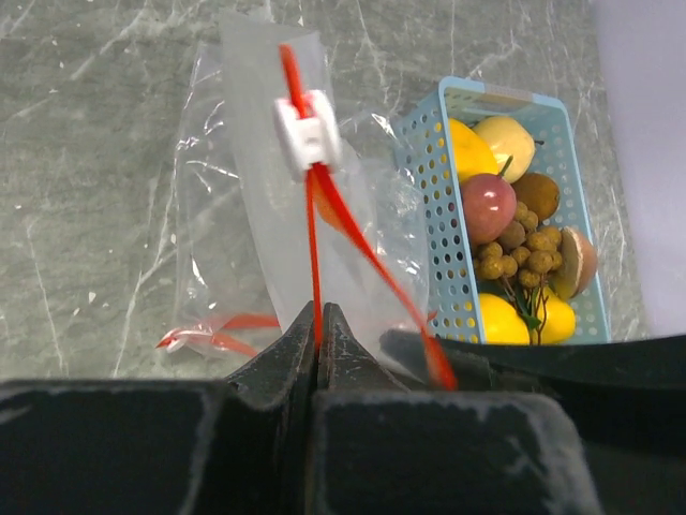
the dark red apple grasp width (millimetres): 48
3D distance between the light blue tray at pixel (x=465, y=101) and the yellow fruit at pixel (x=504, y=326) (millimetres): 221
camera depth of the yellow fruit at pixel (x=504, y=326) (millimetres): 378
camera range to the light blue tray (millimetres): 413
